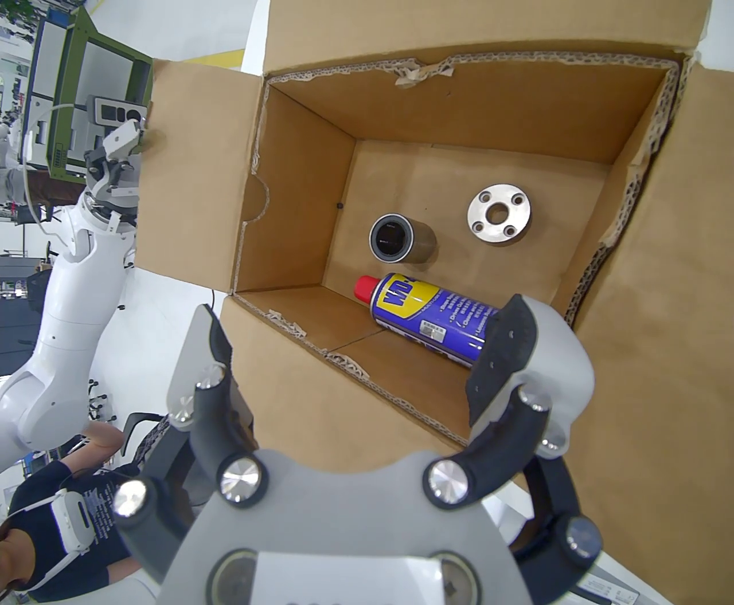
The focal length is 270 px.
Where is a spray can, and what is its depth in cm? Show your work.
Position in the image: (426, 314)
Edges: (409, 338), (432, 285)
Span in the image = √((432 - 409)² + (338 - 285)²) = 58 px
True span ≈ 6.2 cm
Distance = focal length × true span / span in the image = 270 × 6.2 / 58 = 28.9 cm
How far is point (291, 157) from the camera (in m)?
0.309
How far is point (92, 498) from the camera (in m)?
0.694
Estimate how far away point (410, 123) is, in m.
0.273
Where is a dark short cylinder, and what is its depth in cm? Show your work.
Position in the image: (398, 238)
Edges: (401, 262), (403, 216)
Span in the image = √((403 - 401)² + (262 - 216)²) = 46 px
True span ≈ 4.7 cm
Distance = focal length × true span / span in the image = 270 × 4.7 / 46 = 27.6 cm
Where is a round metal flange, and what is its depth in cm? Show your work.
Position in the image: (498, 215)
Edges: (467, 213), (530, 213)
Span in the image = 530 - 467 = 63 px
True span ≈ 5.9 cm
Distance = focal length × true span / span in the image = 270 × 5.9 / 63 = 25.3 cm
